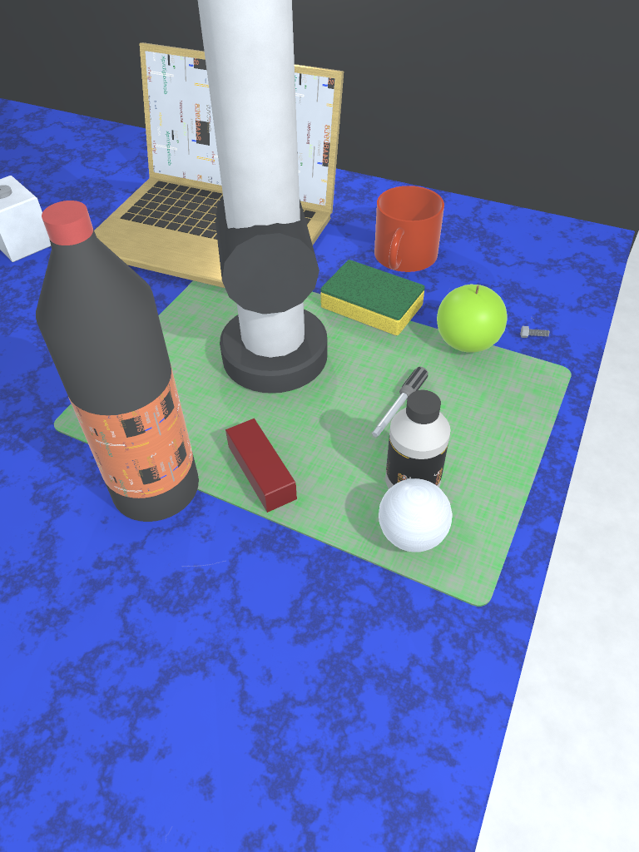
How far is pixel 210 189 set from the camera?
104.9 centimetres

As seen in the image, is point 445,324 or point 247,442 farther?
point 445,324

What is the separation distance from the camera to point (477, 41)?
3.211ft

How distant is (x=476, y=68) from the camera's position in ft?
3.297

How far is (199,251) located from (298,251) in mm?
334

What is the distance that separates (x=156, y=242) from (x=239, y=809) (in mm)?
725

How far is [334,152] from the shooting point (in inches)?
37.45

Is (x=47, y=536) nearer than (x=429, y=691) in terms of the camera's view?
No

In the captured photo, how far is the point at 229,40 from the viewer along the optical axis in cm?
52.2

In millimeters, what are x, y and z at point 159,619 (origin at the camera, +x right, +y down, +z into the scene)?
(-141, 170, 603)

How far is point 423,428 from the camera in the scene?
0.611 m

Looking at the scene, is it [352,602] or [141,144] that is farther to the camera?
[141,144]

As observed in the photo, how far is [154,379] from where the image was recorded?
1.803 ft

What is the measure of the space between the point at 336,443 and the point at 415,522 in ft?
0.532

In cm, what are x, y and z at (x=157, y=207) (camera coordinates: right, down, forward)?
(-24.0, -32.5, 101.8)

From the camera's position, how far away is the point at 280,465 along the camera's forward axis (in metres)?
0.672

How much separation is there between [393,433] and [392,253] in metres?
0.331
